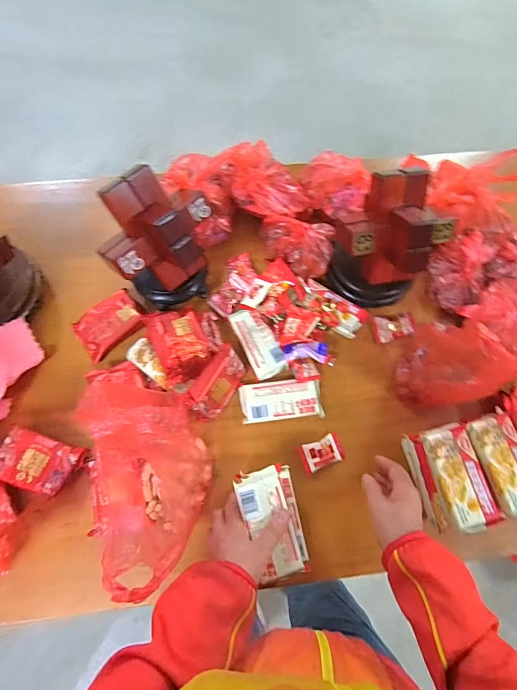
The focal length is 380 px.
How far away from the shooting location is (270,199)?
2.373 ft

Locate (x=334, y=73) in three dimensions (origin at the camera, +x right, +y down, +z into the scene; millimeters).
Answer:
(409, -1466, 2069)

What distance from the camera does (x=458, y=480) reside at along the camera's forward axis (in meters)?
0.53

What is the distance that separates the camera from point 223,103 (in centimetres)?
215.7

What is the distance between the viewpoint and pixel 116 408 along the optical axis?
48.1cm

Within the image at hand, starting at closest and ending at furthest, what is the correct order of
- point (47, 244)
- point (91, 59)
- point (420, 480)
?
point (420, 480) < point (47, 244) < point (91, 59)

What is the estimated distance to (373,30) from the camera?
209.1cm

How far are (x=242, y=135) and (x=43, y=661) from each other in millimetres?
2427

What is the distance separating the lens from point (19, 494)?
0.60 metres

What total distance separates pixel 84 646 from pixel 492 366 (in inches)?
55.56

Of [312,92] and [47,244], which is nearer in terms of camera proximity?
[47,244]

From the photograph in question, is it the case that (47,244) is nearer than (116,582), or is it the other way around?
(116,582)

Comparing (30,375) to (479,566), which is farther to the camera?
(479,566)

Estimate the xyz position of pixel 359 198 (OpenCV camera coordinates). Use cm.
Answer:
(19.5, -28.3, 74.0)

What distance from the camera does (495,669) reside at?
1.123ft

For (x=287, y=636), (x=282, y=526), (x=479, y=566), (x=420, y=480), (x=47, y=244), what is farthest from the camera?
(x=479, y=566)

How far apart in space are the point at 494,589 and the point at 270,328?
1337 mm

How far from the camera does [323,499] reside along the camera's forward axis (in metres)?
0.62

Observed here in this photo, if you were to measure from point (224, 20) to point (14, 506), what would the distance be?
8.959ft

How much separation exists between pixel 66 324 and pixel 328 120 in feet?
6.46

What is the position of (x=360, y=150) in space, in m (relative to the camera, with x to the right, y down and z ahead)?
(0.547, -1.043, 2.053)

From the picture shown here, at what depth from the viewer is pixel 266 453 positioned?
24.97 inches

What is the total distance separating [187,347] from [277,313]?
0.580 ft
